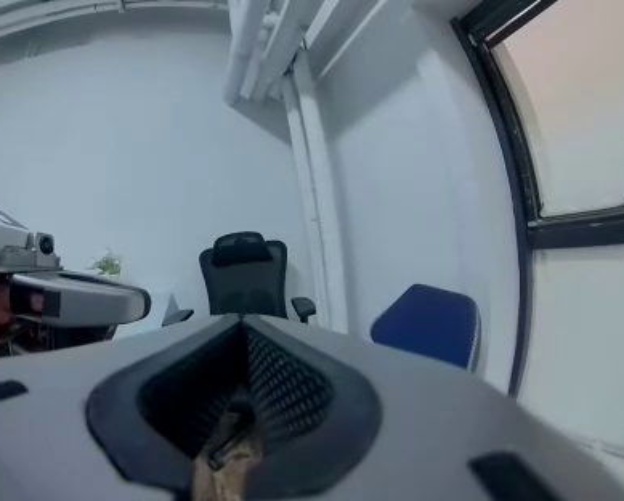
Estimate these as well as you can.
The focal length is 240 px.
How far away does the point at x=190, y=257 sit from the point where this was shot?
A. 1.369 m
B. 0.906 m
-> A
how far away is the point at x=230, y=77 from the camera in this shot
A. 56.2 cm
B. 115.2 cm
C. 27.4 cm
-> B
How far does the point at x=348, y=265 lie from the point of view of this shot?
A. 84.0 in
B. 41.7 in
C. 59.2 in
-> C
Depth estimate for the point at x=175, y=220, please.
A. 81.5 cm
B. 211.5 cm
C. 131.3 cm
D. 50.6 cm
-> C
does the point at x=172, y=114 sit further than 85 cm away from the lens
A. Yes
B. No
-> A
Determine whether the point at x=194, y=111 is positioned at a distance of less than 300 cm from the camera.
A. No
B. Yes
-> B
